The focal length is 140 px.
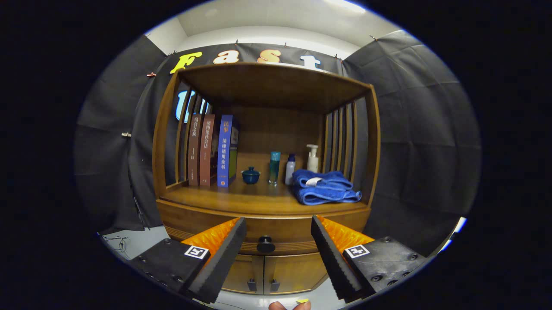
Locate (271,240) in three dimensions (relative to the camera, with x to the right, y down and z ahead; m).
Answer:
(-0.017, 0.194, 0.255)

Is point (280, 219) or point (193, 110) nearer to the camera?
point (280, 219)

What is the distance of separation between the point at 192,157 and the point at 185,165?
4.2 centimetres

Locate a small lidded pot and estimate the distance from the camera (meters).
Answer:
(250,176), 0.495 meters

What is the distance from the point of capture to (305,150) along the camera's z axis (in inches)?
25.31

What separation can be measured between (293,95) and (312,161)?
0.971 feet

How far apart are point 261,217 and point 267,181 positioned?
12.79 inches

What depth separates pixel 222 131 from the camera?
42.4cm

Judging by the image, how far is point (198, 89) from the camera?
36.2 cm

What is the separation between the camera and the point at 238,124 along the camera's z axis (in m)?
0.553

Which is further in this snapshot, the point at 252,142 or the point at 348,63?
the point at 348,63

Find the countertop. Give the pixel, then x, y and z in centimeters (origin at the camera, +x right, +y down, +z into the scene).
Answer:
[241, 198], at (-10.0, 11.4, 35.4)

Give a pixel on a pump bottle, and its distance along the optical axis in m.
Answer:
(313, 158), 0.548 m

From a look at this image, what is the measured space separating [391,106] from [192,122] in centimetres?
109.3

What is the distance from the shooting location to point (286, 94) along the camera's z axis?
0.434m

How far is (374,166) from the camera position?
302mm

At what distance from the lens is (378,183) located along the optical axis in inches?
29.87

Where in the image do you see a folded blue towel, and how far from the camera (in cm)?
(323,184), 35.4 cm

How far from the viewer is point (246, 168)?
0.610 metres

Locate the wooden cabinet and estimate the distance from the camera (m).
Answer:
[160,142], 0.242 m

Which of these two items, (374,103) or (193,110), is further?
(193,110)

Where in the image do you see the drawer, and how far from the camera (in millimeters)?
(267, 234), 263 millimeters

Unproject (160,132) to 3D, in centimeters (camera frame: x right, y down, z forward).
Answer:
(-27.8, -7.6, 23.7)
